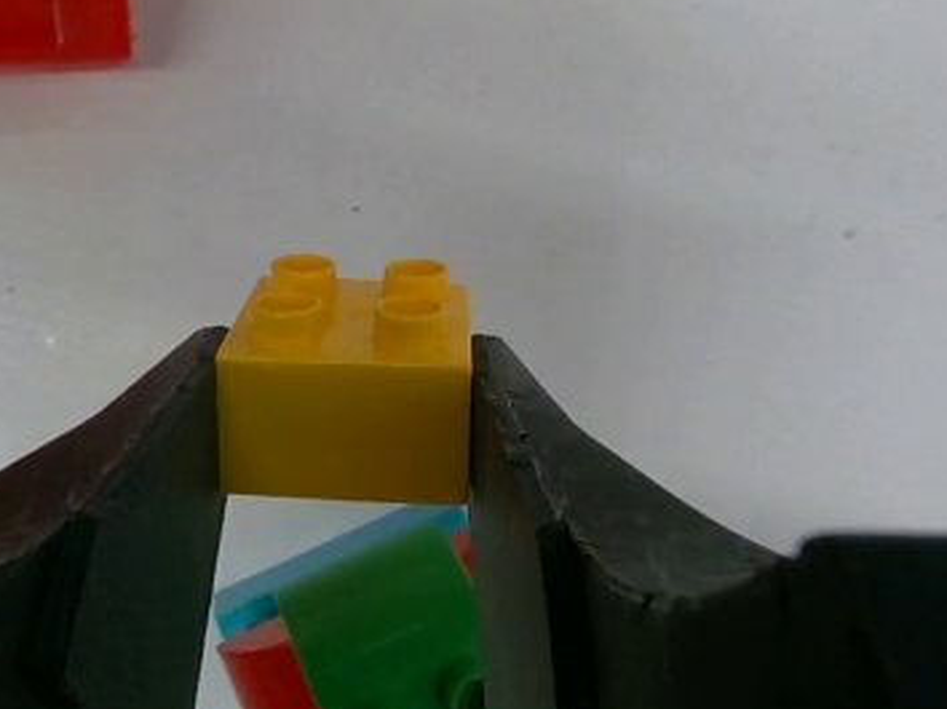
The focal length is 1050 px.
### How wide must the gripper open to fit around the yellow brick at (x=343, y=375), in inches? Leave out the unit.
1.1

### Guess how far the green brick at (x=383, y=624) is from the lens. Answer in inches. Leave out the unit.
7.0

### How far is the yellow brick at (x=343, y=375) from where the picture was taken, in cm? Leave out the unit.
12.2

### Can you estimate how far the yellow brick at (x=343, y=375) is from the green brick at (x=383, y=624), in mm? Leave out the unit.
74

